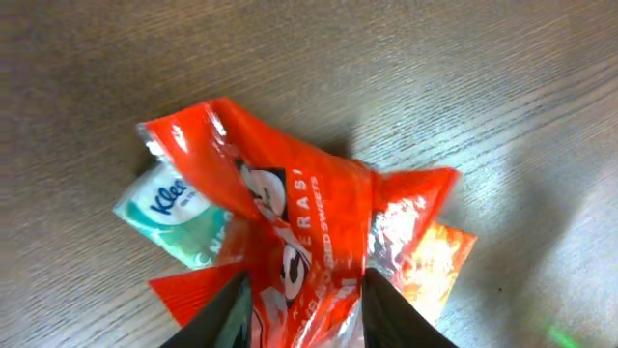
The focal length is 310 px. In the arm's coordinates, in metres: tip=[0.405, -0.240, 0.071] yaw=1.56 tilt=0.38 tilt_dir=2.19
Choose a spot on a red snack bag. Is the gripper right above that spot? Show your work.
Red snack bag: pixel (301, 189)
Spot straight below the gripper: (306, 285)
Offset right in the picture ≈ 0.004 m
Offset up in the picture ≈ 0.025 m
Picture right, in the arm's axes = (cos(yaw), sin(yaw)) = (cos(1.56), sin(1.56)) = (0.011, 1.000)
Picture up, in the arm's axes = (-sin(yaw), cos(yaw)) = (-1.000, 0.011)
Move = offset right × picture right + offset up × picture up = 0.004 × (0.011, 1.000) + 0.025 × (-1.000, 0.011) = (-0.025, 0.004) m
New position = tip + move = (0.405, -0.240) + (-0.025, 0.004) = (0.380, -0.236) m
Length of the move = √((-0.025)² + 0.004²) = 0.025 m
Lined up (within 0.02 m)? 0.025 ≥ 0.02, so no
